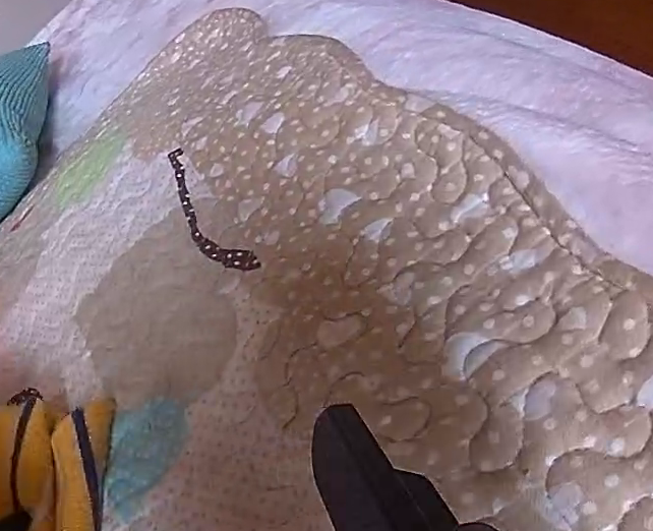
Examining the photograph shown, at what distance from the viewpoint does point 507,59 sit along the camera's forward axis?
0.271m

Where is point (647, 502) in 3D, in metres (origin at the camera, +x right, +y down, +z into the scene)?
(0.082, 0.055, 0.130)

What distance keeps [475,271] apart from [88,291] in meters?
0.228

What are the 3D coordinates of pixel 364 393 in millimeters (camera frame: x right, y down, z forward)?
(13, 40, 195)

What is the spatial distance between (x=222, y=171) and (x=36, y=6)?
1.854m

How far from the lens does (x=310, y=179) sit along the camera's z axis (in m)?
0.271

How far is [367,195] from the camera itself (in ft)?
0.813

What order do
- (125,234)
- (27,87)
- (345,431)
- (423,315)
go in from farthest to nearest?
(27,87)
(125,234)
(423,315)
(345,431)

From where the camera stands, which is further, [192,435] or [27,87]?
[27,87]

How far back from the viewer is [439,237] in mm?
215

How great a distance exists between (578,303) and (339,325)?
0.084m

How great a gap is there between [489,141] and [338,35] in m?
0.174

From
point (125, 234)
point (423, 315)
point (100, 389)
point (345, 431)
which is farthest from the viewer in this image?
point (125, 234)

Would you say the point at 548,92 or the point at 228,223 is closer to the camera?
the point at 548,92

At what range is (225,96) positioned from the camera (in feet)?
1.178

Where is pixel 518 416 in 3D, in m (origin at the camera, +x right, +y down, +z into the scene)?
(0.054, 0.040, 0.163)

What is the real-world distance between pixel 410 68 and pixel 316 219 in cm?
9.7

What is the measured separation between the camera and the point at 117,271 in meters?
0.326

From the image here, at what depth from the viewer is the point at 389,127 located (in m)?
0.255

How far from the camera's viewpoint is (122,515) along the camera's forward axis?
0.715 feet

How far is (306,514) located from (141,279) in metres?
0.173

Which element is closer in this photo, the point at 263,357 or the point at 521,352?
the point at 521,352

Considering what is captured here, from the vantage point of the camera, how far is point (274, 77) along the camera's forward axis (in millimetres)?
333
